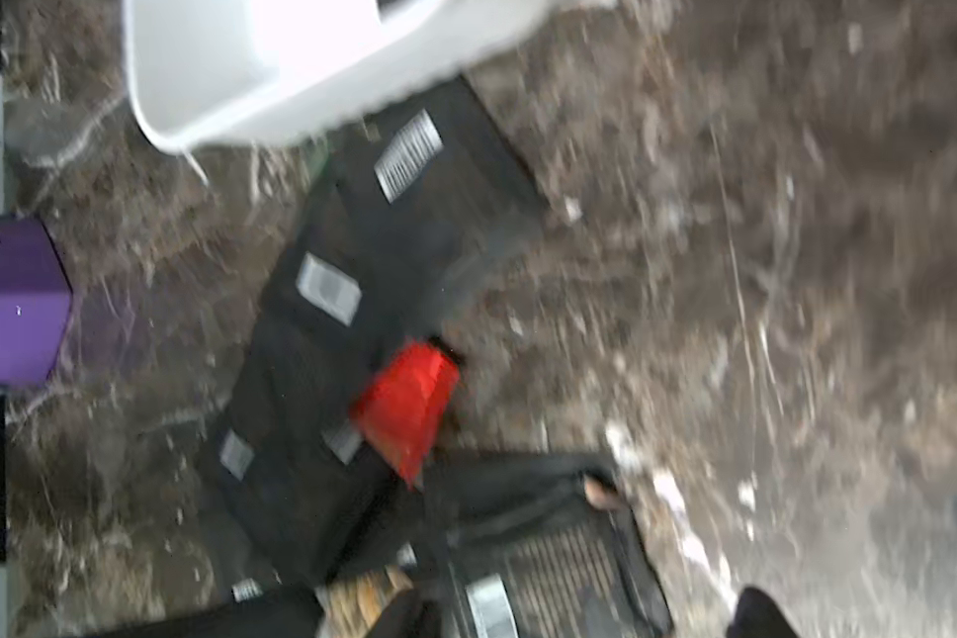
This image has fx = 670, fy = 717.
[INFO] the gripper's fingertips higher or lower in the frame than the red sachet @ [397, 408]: lower
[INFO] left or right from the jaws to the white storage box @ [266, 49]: left
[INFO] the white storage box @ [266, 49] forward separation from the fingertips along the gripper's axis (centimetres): 30.9
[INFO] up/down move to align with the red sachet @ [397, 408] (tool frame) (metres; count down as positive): 0.104
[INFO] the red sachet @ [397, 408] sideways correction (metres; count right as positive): -0.076
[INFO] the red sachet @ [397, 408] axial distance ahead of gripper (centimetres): 16.2
